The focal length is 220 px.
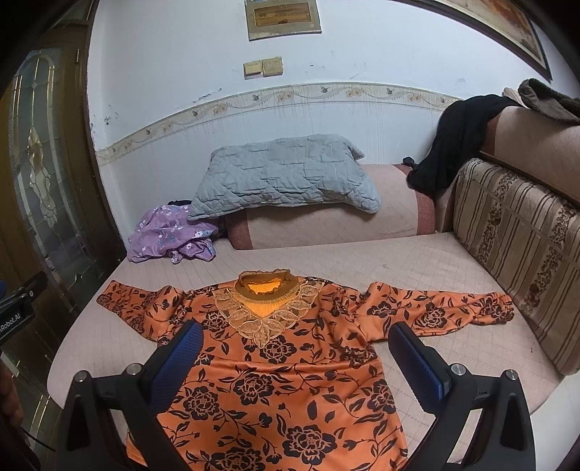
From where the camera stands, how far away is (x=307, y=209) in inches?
29.03

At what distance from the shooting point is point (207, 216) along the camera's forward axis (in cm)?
71.8

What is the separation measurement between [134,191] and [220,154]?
64.9 cm

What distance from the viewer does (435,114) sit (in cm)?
75.3

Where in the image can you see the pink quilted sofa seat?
(381, 256)

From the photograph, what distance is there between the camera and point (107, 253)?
3.171ft

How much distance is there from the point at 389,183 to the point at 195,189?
89.7cm

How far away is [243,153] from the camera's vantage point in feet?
2.62

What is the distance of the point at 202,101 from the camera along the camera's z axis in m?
0.79

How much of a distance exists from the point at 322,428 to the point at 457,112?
111.1cm

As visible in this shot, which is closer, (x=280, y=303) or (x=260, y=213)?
(x=280, y=303)

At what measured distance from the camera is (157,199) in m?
1.04

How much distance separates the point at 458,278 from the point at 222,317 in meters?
0.64

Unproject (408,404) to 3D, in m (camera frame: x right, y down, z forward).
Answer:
(0.191, 0.253, 0.272)

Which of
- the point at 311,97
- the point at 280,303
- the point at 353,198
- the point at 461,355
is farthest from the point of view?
the point at 311,97

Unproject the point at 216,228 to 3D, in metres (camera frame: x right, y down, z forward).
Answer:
(-0.282, -0.095, 0.771)

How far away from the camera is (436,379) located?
6.0 centimetres

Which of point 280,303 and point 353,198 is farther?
point 353,198
